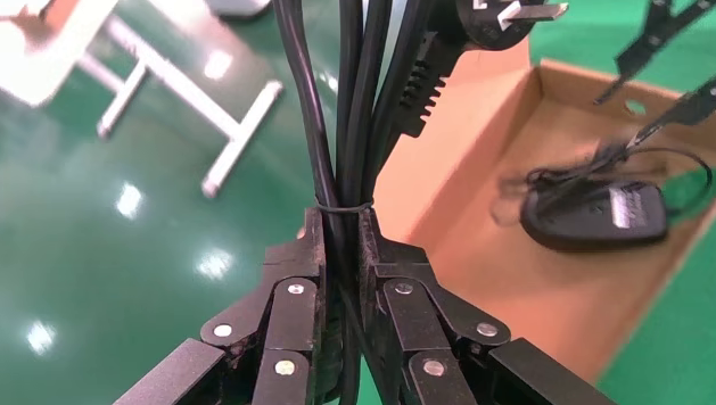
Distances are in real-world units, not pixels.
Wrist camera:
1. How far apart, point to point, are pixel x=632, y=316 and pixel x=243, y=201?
I'd say 1420 mm.
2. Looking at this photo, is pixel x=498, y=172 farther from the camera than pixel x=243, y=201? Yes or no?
No.
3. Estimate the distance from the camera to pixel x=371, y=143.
The camera is 158 mm from pixel x=371, y=143.
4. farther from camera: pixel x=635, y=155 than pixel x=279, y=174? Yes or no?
No.
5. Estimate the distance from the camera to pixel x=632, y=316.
Close to 398 mm.
